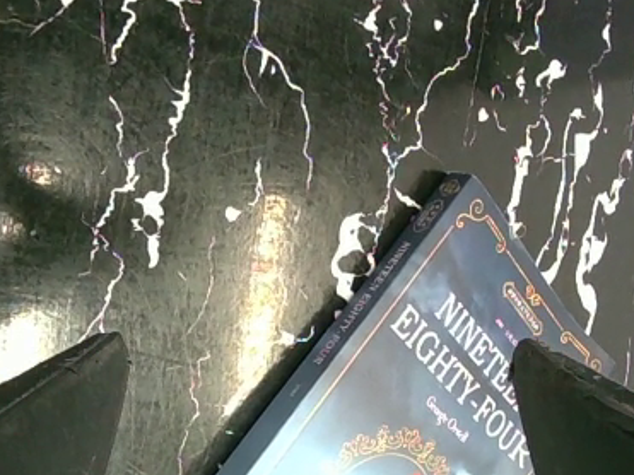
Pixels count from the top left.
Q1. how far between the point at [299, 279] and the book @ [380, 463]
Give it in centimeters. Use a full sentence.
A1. A string stretched from the point at [299, 279] to the book @ [380, 463] would measure 8.9 centimeters.

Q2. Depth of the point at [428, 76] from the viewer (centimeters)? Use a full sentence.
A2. The distance between the camera and the point at [428, 76] comes out to 29.3 centimeters.

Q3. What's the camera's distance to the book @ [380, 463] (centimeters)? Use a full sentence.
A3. Relative to the camera, the book @ [380, 463] sits at a depth of 28.5 centimeters.

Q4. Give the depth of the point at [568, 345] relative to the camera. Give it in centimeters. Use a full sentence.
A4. In this image, the depth of the point at [568, 345] is roughly 34.2 centimeters.

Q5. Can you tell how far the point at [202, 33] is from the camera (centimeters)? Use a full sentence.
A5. In this image, the depth of the point at [202, 33] is roughly 23.5 centimeters.

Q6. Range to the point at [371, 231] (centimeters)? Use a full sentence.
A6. The estimated depth of the point at [371, 231] from the camera is 28.7 centimeters.

